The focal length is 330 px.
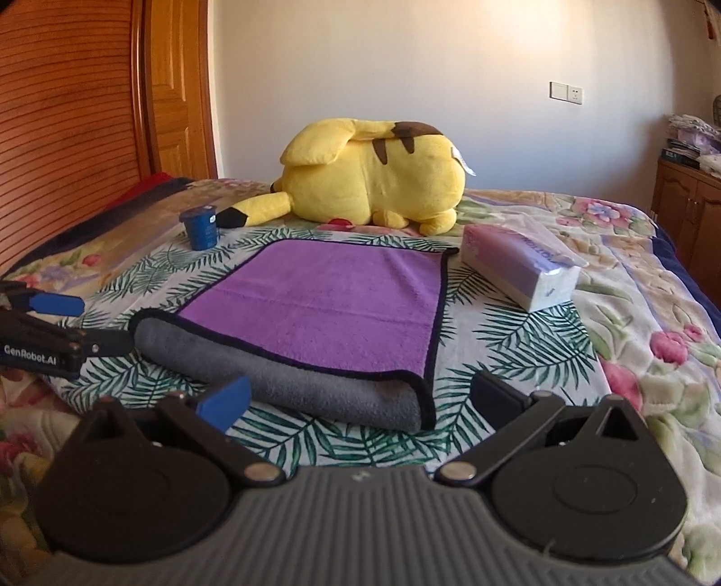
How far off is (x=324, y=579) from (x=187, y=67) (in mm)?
2068

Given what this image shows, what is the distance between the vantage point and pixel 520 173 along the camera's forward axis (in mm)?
1424

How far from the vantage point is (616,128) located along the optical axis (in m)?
1.118

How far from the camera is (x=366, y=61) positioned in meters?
1.345

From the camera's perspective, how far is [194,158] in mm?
1605

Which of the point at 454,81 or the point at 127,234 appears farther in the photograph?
the point at 454,81

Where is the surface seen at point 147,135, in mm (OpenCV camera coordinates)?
(-650, -482, 771)

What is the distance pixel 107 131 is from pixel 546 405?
3.484 ft

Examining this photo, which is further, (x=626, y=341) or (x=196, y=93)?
(x=196, y=93)

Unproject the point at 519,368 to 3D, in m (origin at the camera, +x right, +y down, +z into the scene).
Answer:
(0.145, 0.068, 0.279)

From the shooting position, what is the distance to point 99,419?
0.065 m

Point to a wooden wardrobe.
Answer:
[67,112]

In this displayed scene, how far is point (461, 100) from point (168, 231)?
4.506ft

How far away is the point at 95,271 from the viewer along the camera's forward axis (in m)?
0.485

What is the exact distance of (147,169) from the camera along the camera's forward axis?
0.818 m

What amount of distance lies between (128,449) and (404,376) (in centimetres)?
21.1

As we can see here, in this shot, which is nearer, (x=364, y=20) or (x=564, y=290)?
(x=564, y=290)

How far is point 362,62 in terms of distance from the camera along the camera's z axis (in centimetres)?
135.2
